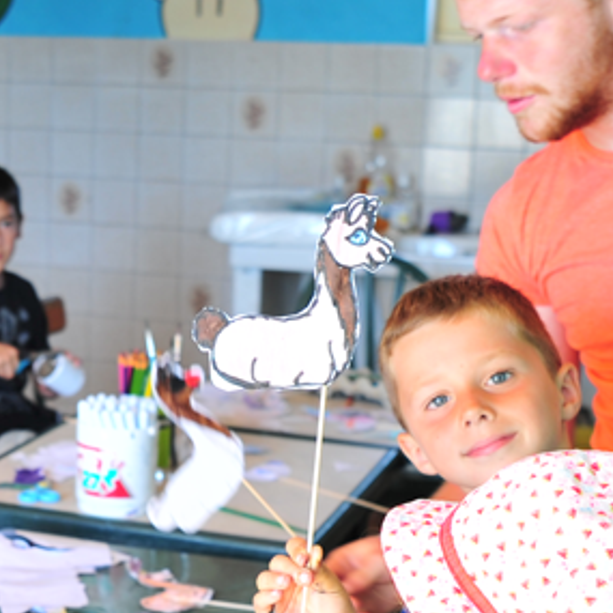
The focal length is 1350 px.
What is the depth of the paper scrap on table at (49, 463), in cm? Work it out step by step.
Endpoints: (15, 462), (77, 445)
Physical span ≈ 11.5 cm
Span in pixels = √((77 - 15)² + (462 - 445)²) = 64 px
Distance from the camera = focal length × physical span / span in pixels = 1350 × 11.5 / 64 = 242.6 cm
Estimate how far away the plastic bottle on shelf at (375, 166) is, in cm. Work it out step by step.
Endpoints: (382, 124), (364, 193)
Physical span ≈ 25.7 cm
Span in pixels = √((382 - 364)² + (193 - 124)²) = 71 px
Distance from the camera = focal length × physical span / span in pixels = 1350 × 25.7 / 71 = 488.7 cm
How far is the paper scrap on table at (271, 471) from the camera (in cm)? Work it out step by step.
Endpoints: (245, 474), (291, 468)
Physical span ≈ 8.2 cm
Span in pixels = √((291 - 245)² + (474 - 468)²) = 46 px
Distance from the camera = focal length × physical span / span in pixels = 1350 × 8.2 / 46 = 240.7 cm
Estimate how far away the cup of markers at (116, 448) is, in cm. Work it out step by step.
Endpoints: (117, 395), (116, 518)
Physical span ≈ 19.0 cm
Span in pixels = √((117 - 116)² + (518 - 395)²) = 123 px
Distance from the camera = focal length × physical span / span in pixels = 1350 × 19.0 / 123 = 208.5 cm
